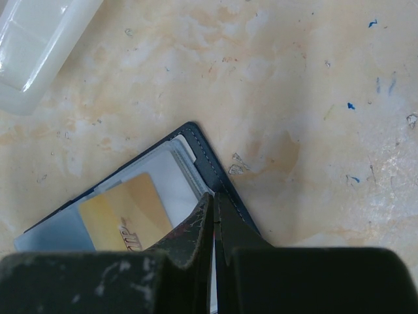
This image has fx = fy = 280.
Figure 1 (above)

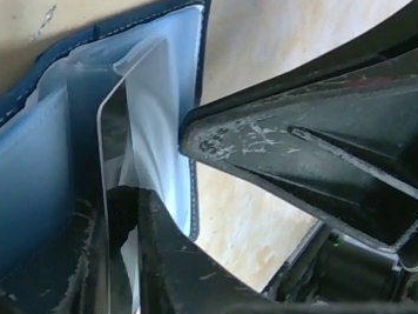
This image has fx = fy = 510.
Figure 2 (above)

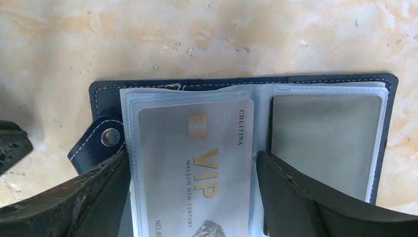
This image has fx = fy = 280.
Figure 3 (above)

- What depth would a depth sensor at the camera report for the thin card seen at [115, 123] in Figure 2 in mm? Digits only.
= 126
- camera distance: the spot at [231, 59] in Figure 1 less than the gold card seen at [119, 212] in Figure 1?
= Yes
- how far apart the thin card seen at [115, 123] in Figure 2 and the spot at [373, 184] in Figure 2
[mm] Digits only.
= 100
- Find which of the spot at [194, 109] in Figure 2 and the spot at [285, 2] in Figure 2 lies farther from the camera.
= spot at [285, 2] in Figure 2
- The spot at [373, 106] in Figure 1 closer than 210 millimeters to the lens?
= Yes
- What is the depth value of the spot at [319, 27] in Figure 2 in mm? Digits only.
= 308
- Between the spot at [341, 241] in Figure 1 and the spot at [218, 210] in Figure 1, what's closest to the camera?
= spot at [218, 210] in Figure 1
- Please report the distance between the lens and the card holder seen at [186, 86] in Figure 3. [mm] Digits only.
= 143
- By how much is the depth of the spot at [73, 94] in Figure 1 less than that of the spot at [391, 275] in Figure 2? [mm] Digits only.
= 293
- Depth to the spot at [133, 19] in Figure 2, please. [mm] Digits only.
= 141
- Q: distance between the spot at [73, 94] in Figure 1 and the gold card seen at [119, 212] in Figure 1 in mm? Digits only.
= 80
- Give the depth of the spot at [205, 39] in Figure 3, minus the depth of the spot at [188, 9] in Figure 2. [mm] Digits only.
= -24
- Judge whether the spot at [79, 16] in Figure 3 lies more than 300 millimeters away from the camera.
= No
